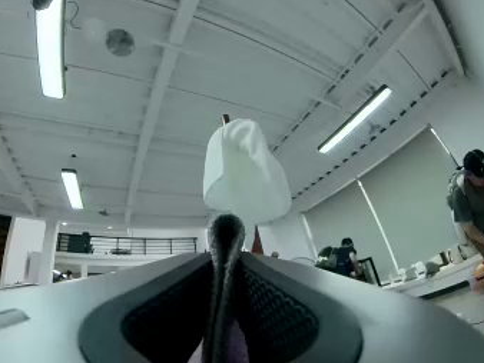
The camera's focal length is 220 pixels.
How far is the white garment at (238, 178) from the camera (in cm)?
56.6
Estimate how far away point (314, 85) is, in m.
2.30
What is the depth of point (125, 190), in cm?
346.0
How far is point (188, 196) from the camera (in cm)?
400.1
